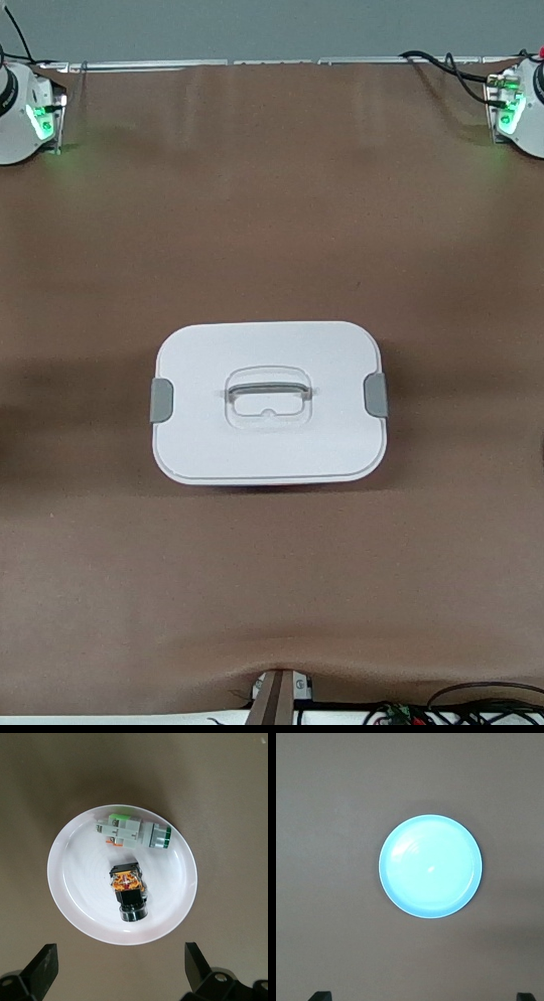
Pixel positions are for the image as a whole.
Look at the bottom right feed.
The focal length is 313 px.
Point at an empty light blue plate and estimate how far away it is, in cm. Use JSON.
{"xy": [430, 865], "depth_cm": 57.1}
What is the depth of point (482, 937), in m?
0.590
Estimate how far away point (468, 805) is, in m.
0.567
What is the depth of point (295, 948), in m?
0.596
